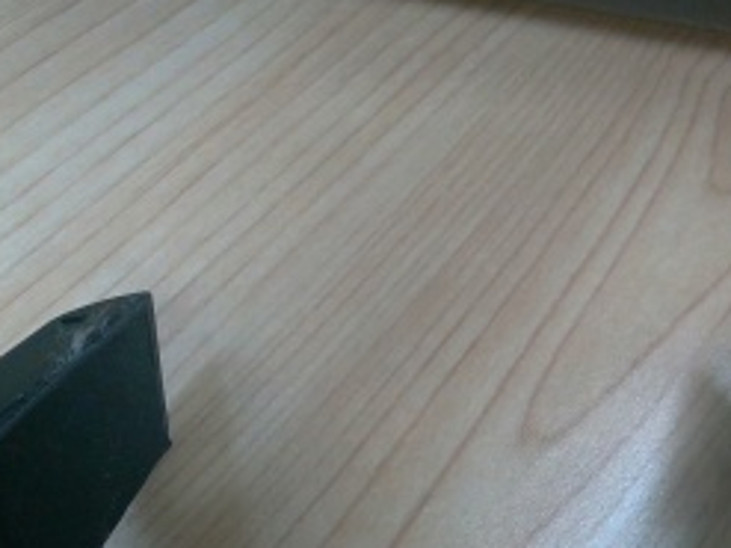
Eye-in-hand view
What depth does the camera see pixel x=108, y=516 at (millimeters)? Format: JSON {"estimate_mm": 75}
Please determine how far apart pixel x=359, y=134 and pixel x=329, y=276 are. (in millimeters) Format: JSON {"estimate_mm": 30}
Find the distance between pixel x=531, y=72 and the camera. (in millimeters) Format: JSON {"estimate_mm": 128}
What's the camera's distance to pixel x=359, y=134 (millimeters)? Format: JSON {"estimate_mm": 123}
distance from pixel x=507, y=410 to pixel x=531, y=72 (millimeters)? Format: JSON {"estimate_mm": 70}
Determine whether pixel x=7, y=383 is positioned at a distance of less than 88 millimetres from the camera. Format: JSON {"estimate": true}
How far from the camera would you say pixel x=543, y=220 is (millimeters)? Format: JSON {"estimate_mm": 112}
